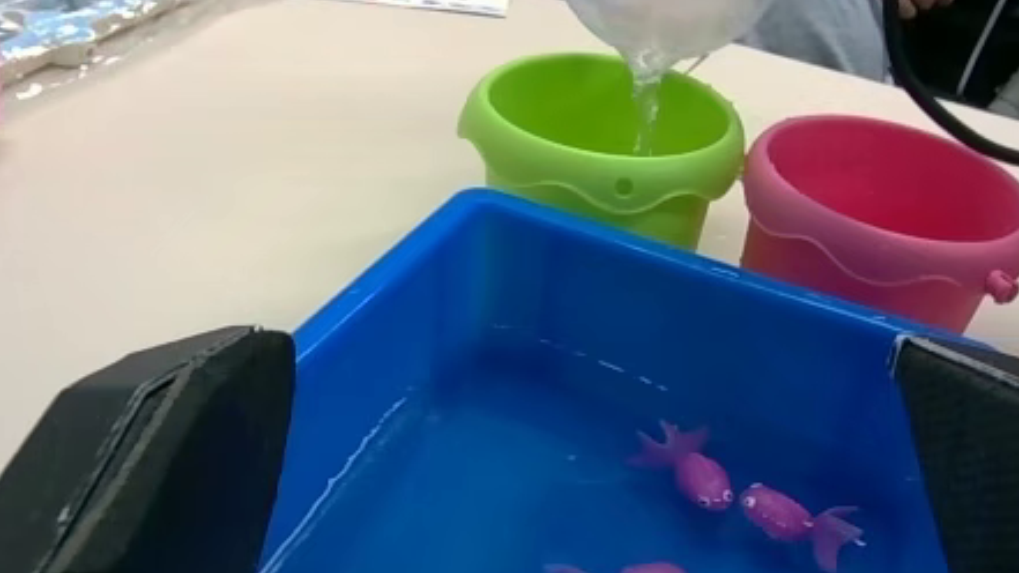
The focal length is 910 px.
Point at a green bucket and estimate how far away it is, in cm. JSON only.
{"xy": [548, 144], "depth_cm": 33.4}
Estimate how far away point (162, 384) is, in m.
0.07
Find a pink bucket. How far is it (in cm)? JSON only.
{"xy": [883, 252], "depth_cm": 29.4}
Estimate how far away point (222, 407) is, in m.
0.07
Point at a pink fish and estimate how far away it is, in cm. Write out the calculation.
Pixel: (770, 511)
Edge pixels: (746, 516), (856, 542)
Apparent size = sqrt((856 - 746)^2 + (542 - 516)^2) = 113 px
Physical size: about 3.5 cm
Depth = focal length * physical size / apparent size = 910 * 3.5 / 113 = 28.2 cm
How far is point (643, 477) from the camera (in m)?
0.30
